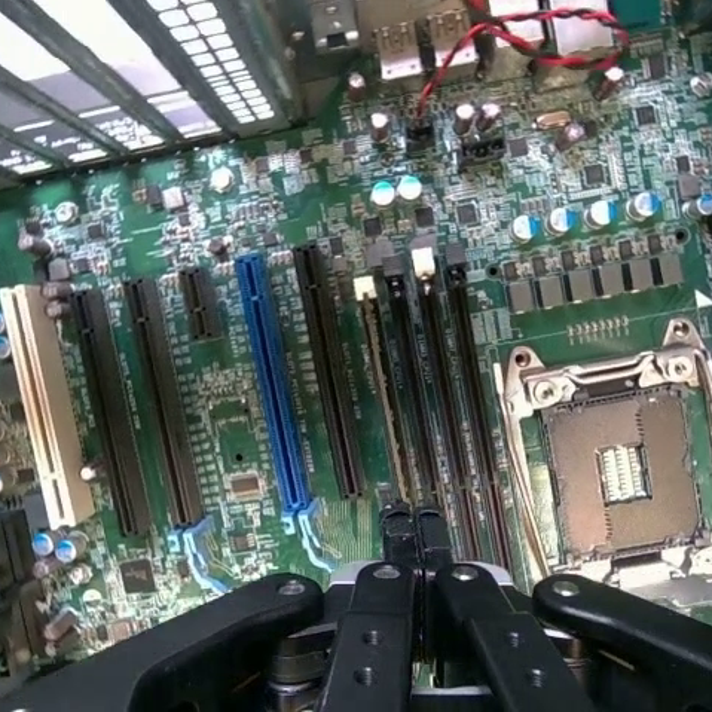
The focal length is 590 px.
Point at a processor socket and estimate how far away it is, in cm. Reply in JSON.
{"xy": [626, 464], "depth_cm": 20.6}
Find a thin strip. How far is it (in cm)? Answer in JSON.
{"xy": [385, 393], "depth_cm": 20.7}
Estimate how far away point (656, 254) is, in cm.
20.3
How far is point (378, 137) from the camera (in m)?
0.202
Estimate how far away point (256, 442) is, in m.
0.214
